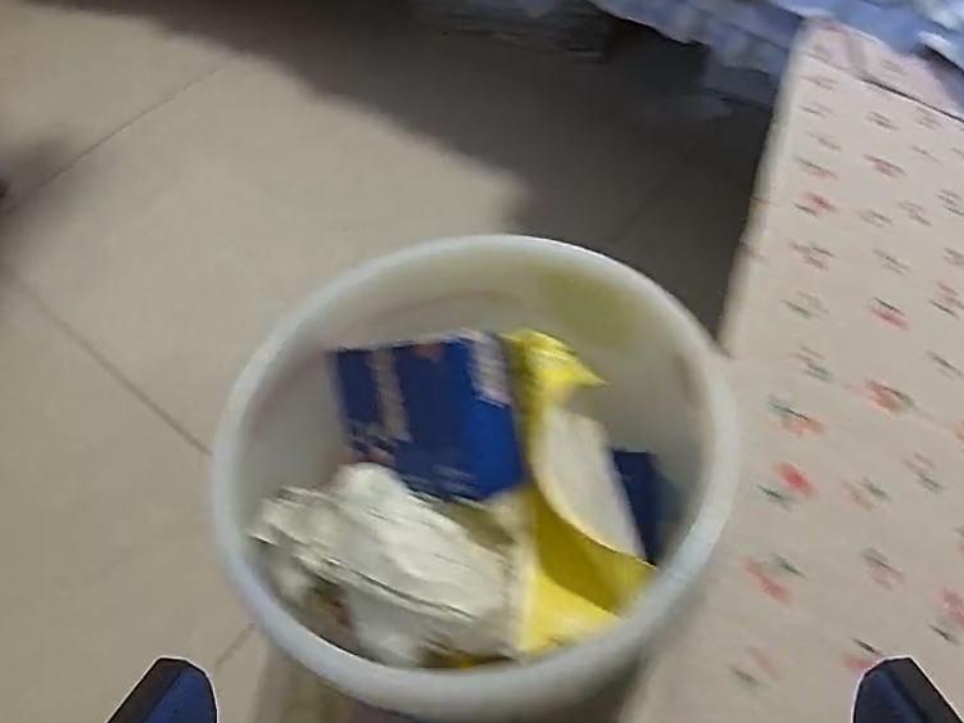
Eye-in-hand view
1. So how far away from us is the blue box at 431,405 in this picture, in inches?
11.1 in
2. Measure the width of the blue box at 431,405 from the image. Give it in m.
0.058 m
